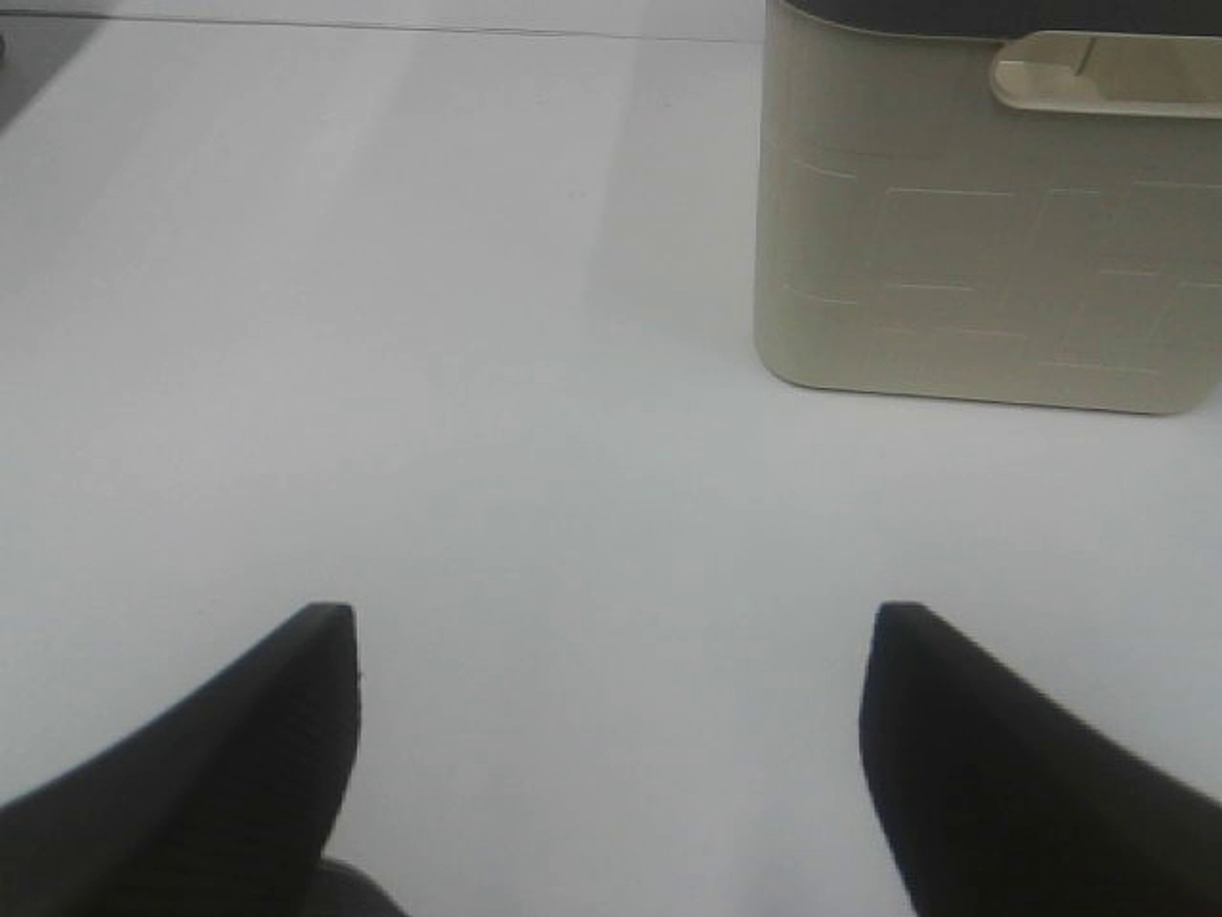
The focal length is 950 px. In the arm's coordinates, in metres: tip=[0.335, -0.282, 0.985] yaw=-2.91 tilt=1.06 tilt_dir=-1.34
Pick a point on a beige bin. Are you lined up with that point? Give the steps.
Beige bin: at (986, 209)
Spot straight below the gripper: below the picture
Offset right in the picture: about 0.147 m
Offset up in the picture: about 0.239 m
Picture right, in the arm's axes = (cos(yaw), sin(yaw)) = (cos(-2.91), sin(-2.91)) = (-0.973, -0.230)
Picture up, in the arm's axes = (-sin(yaw), cos(yaw)) = (0.230, -0.973)
Move = offset right * picture right + offset up * picture up = 0.147 * (-0.973, -0.230) + 0.239 * (0.230, -0.973) = (-0.088, -0.266) m
Goal = tip + move = (0.335, -0.282) + (-0.088, -0.266) = (0.247, -0.548) m
Distance to move = sqrt((-0.088)^2 + (-0.266)^2) = 0.280 m
Lined up (within 0.02 m)? 0.280 >= 0.02, so no
